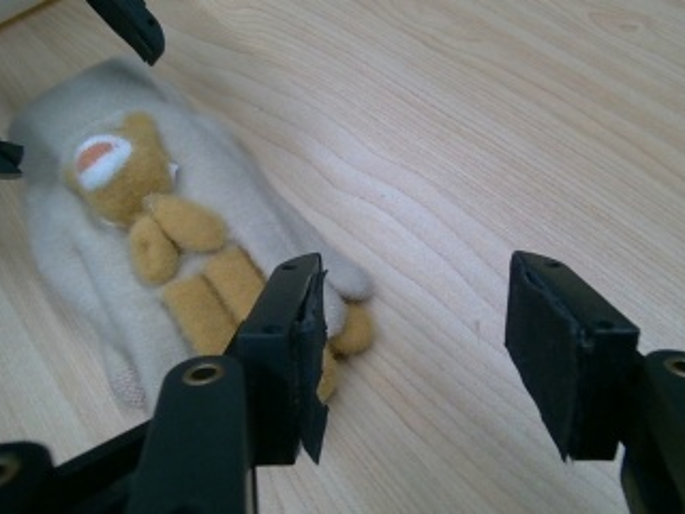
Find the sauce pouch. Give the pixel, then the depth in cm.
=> Not in view
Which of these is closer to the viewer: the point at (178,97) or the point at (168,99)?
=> point at (168,99)
